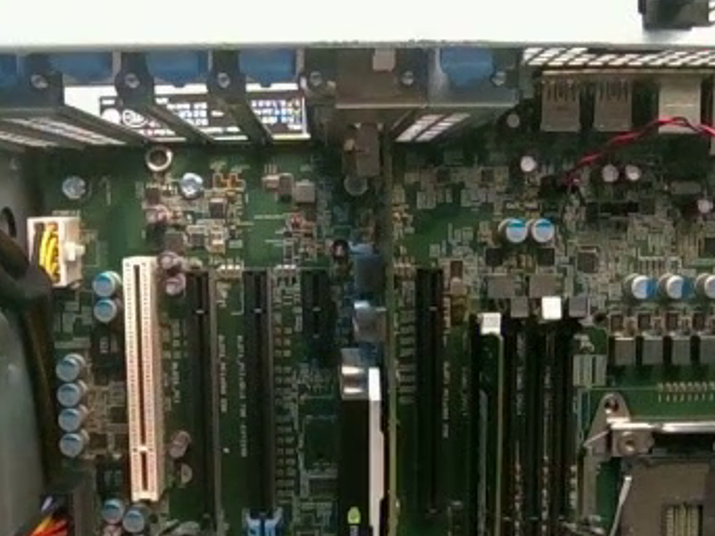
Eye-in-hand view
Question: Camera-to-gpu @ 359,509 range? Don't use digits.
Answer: Two hundred thirty-one millimetres

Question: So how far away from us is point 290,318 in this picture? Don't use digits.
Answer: Two hundred ninety-seven millimetres

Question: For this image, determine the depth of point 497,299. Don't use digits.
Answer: Two hundred ninety-five millimetres

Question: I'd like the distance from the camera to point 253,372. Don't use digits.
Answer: Two hundred ninety-five millimetres

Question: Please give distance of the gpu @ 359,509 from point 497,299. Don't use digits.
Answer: Ninety-nine millimetres

